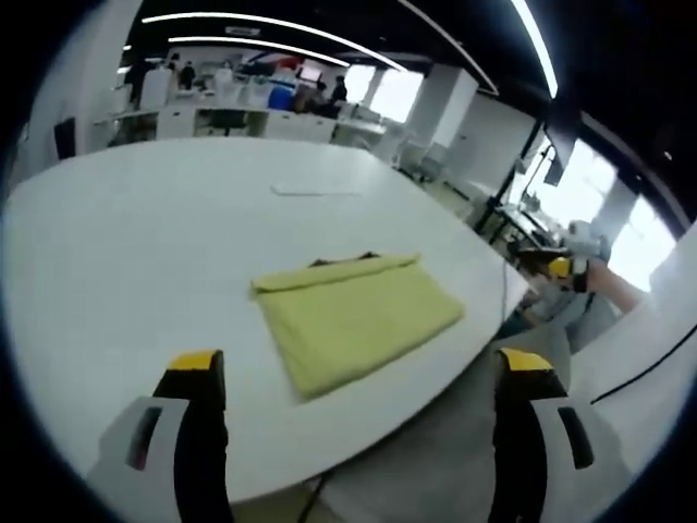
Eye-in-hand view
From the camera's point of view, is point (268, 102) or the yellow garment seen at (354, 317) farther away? point (268, 102)
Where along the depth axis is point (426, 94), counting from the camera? 3.70m
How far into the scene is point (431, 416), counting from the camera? 0.25m
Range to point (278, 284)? 0.34m
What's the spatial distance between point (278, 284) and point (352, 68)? 9.45m
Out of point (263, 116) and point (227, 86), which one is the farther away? point (263, 116)
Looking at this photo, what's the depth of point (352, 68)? 6.58m
